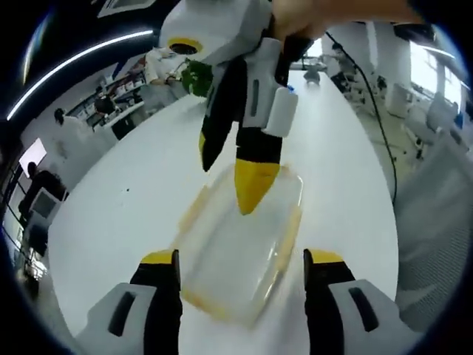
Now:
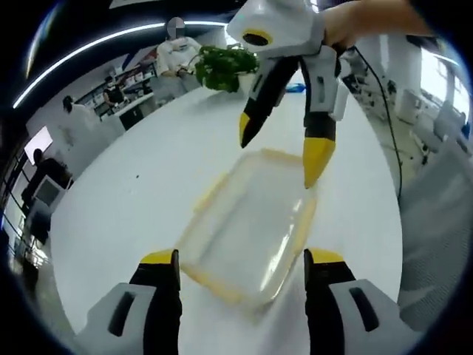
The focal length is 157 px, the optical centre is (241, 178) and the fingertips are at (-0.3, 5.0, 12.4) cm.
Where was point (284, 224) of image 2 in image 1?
[271, 233]
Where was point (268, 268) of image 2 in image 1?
[257, 280]
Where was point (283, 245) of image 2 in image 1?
[270, 255]
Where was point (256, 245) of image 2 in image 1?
[243, 257]
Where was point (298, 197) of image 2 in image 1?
[284, 204]
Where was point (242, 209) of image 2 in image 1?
[228, 221]
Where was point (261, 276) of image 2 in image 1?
[250, 289]
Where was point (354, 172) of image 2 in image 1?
[342, 172]
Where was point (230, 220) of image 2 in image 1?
[216, 234]
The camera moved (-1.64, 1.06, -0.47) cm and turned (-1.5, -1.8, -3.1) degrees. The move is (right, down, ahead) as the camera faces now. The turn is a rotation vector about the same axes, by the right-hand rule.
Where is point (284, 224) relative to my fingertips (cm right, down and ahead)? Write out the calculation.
In image 1: (271, 233)
Lens distortion: too large to triangulate
Estimated depth ≈ 21.0 cm
Right of the camera ≈ 6.2 cm
Down from the camera ≈ 6.6 cm
From the fingertips = (right, down, depth) - fingertips = (6.2, 6.6, 21.0) - (-0.3, 5.0, 12.4) = (6.5, 1.6, 8.6) cm
Would closing now pinch that exact spot? no
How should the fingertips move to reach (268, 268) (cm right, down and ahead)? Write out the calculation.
In image 1: (257, 280)
Lens distortion: too large to triangulate
Estimated depth ≈ 17.0 cm
Right of the camera ≈ 3.4 cm
Down from the camera ≈ 11.2 cm
From the fingertips = (right, down, depth) - fingertips = (3.4, 11.2, 17.0) - (-0.3, 5.0, 12.4) = (3.7, 6.2, 4.6) cm
Would closing now pinch that exact spot? no
